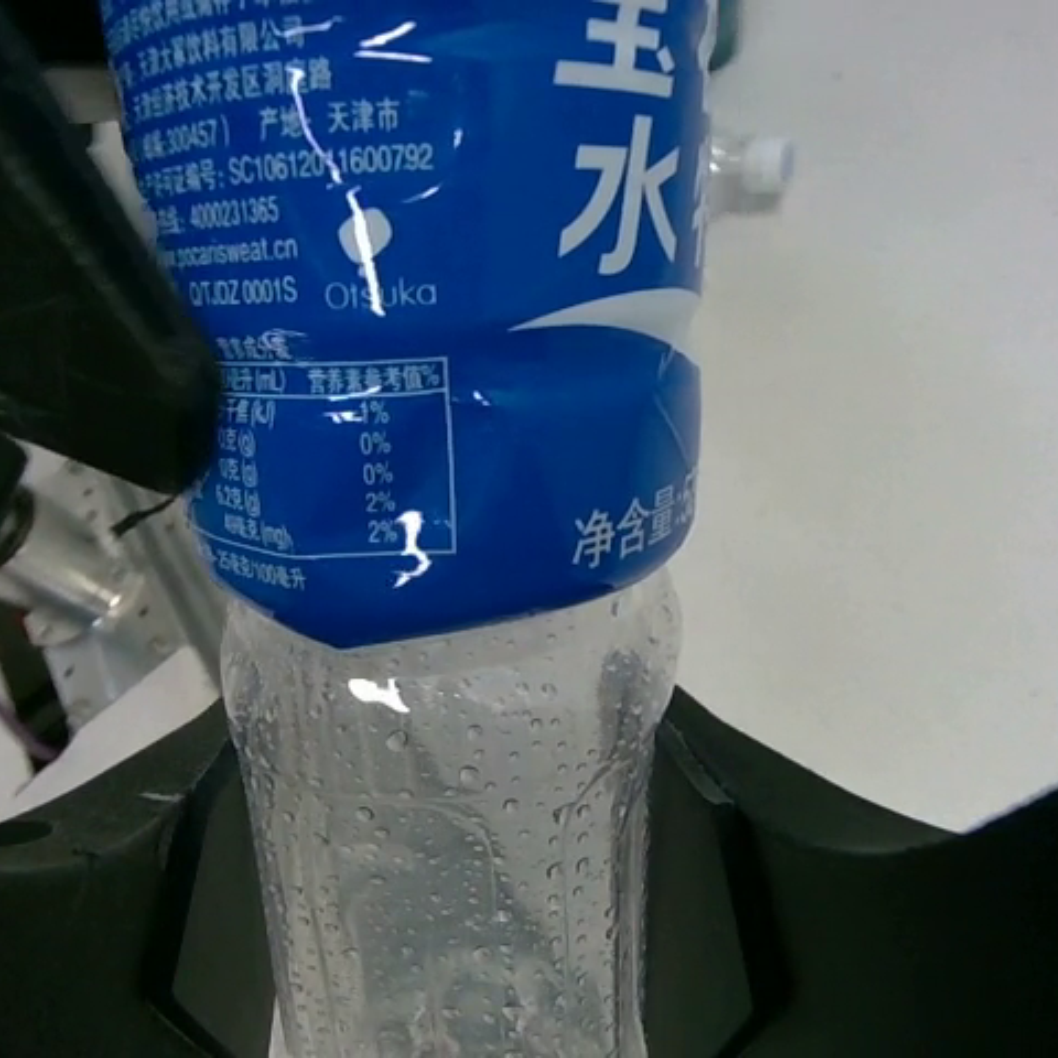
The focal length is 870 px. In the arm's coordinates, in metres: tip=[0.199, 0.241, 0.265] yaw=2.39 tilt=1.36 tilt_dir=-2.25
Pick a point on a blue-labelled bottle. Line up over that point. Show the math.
Blue-labelled bottle: pixel (428, 208)
Going straight down, the gripper lands at: (455, 671)
Offset right in the picture: about 0.032 m (measured in the arm's xy plane; from this camera angle, the point appears left of the landing spot)
Offset up in the picture: about 0.000 m
Picture right, in the arm's axes = (cos(yaw), sin(yaw)) = (cos(2.39), sin(2.39)) = (-0.731, 0.683)
Picture up, in the arm's axes = (-sin(yaw), cos(yaw)) = (-0.683, -0.731)
Move = offset right * picture right + offset up * picture up = 0.032 * (-0.731, 0.683) + 0.000 * (-0.683, -0.731) = (-0.023, 0.022) m
Goal = tip + move = (0.199, 0.241) + (-0.023, 0.022) = (0.176, 0.263) m
Distance to move = sqrt((-0.023)^2 + 0.022^2) = 0.032 m
Lined up to begin with (within 0.02 m)? 0.032 >= 0.02, so no
